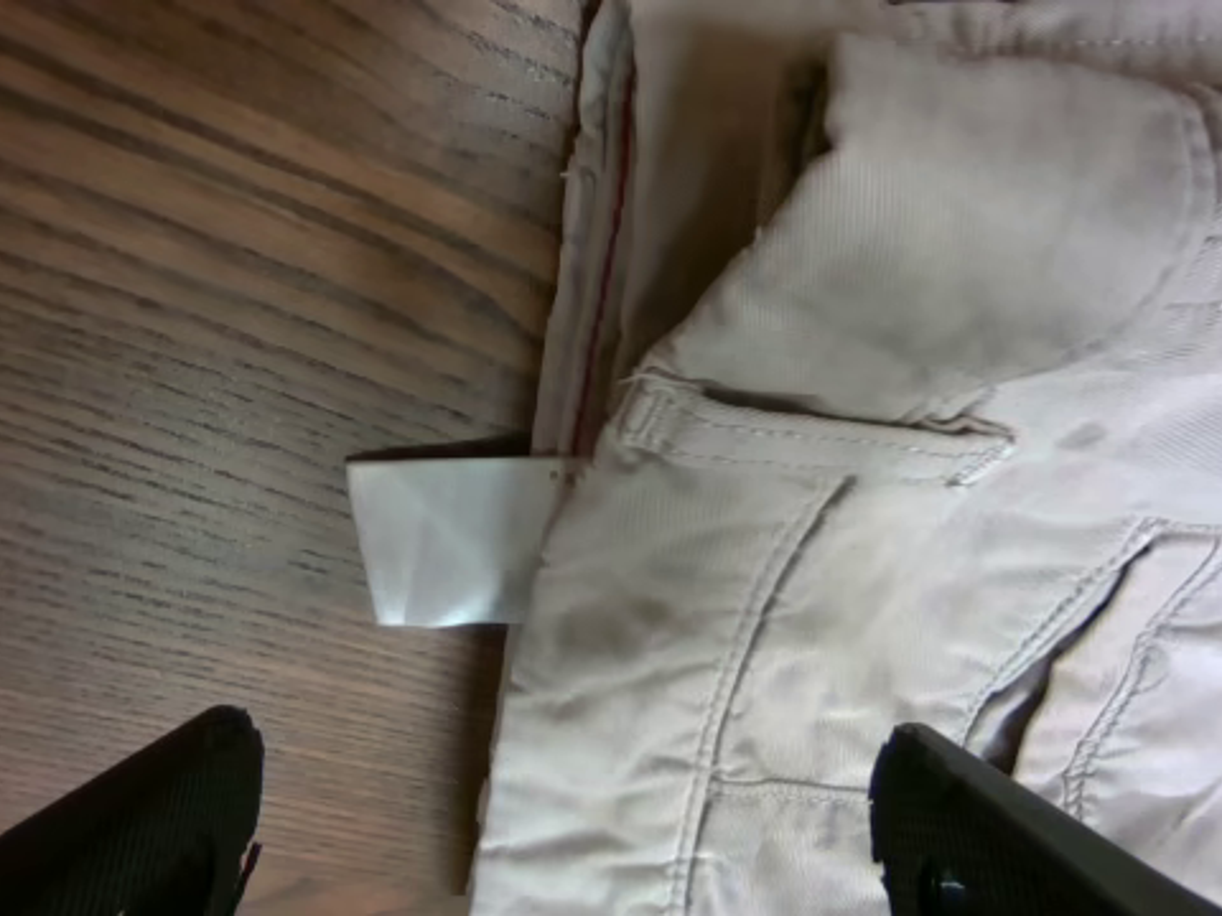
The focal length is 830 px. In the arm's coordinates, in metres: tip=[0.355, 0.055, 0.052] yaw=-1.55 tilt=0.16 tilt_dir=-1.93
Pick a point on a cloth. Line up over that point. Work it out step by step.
Cloth: pixel (973, 505)
Where the gripper would land: (519, 484)
Gap right in the image: about 0.088 m
Gap up in the image: about -0.009 m
Image right, in the arm's axes = (cos(yaw), sin(yaw)) = (cos(-1.55), sin(-1.55)) = (0.021, -1.000)
Image up, in the arm's axes = (-sin(yaw), cos(yaw)) = (1.000, 0.021)
Move = gap right * image right + gap up * image up = 0.088 * (0.021, -1.000) + (-0.009) * (1.000, 0.021) = (-0.007, -0.088) m
Goal = tip + move = (0.355, 0.055) + (-0.007, -0.088) = (0.348, -0.033) m
Length of the move = sqrt((-0.007)^2 + (-0.088)^2) = 0.088 m
Lined up already (within 0.02 m)? 0.088 >= 0.02, so no
